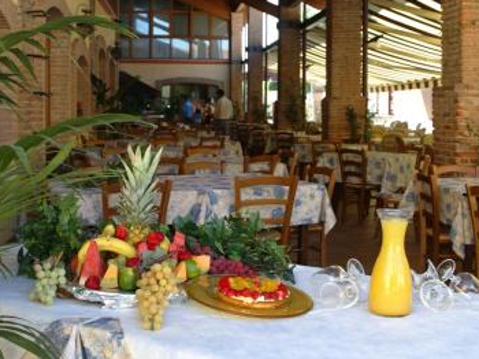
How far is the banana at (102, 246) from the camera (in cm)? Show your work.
Edges: (76, 261), (135, 248)
Actual span ≈ 15.0 cm
Apparent span = sqrt((135 - 76)^2 + (261 - 248)^2) = 60 px
Focal length ≈ 710 px
Distance = focal length * actual span / apparent span = 710 * 15.0 / 60 = 177.5 cm
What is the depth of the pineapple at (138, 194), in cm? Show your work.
Edges: (144, 146), (133, 243)
Actual span ≈ 27.2 cm
Apparent span = sqrt((144 - 133)^2 + (243 - 146)^2) = 98 px
Distance = focal length * actual span / apparent span = 710 * 27.2 / 98 = 197.1 cm
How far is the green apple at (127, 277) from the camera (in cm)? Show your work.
Edges: (127, 266), (127, 291)
Actual span ≈ 6.0 cm
Apparent span = 291 - 266 = 25 px
Distance = focal length * actual span / apparent span = 710 * 6.0 / 25 = 170.4 cm
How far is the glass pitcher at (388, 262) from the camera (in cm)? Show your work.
Edges: (390, 208), (390, 317)
Actual span ≈ 24.4 cm
Apparent span = 317 - 208 = 109 px
Distance = focal length * actual span / apparent span = 710 * 24.4 / 109 = 158.9 cm
